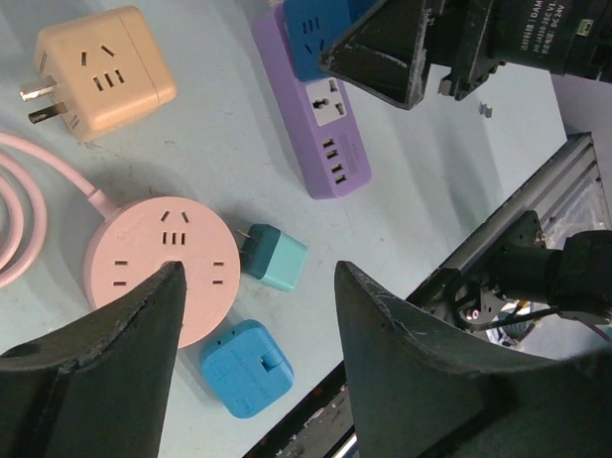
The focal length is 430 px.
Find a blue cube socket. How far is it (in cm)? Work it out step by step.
Position in the image: (246, 369)
Edge pixels: (215, 391), (278, 347)
Size in the image = sqrt((278 - 215)**2 + (391 - 347)**2) = 77 px
Physical size ~ 5.5 cm
Distance from the camera = focal length * physical size / size in the image = 430 * 5.5 / 77 = 30.7 cm
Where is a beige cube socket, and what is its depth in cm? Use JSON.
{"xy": [106, 80], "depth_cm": 22.9}
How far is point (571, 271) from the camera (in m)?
0.422
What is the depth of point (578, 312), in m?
0.417
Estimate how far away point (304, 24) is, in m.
0.297
